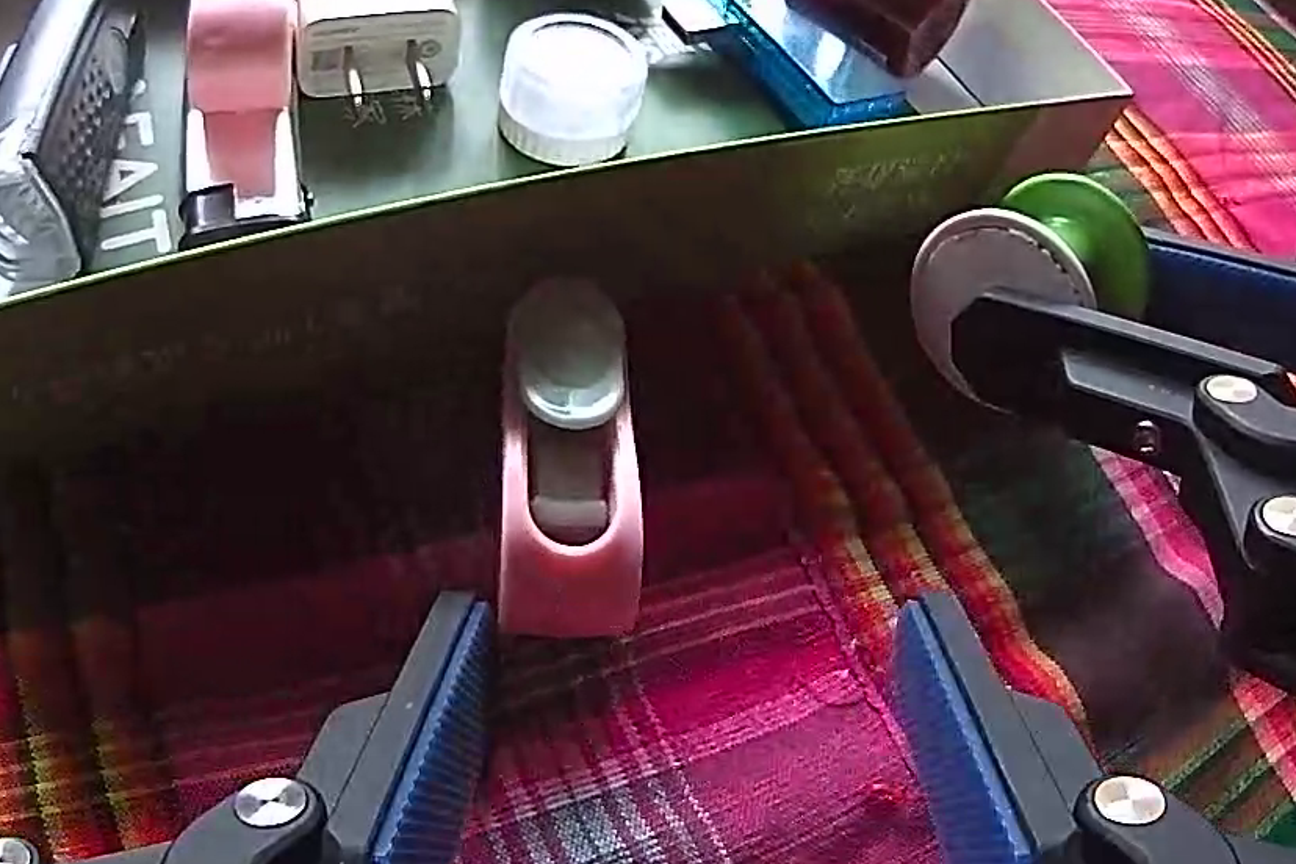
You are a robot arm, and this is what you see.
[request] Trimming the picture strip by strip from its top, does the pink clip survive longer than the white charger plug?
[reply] yes
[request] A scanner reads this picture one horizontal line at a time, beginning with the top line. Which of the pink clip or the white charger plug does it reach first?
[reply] the white charger plug
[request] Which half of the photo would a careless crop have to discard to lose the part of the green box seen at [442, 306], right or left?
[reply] left
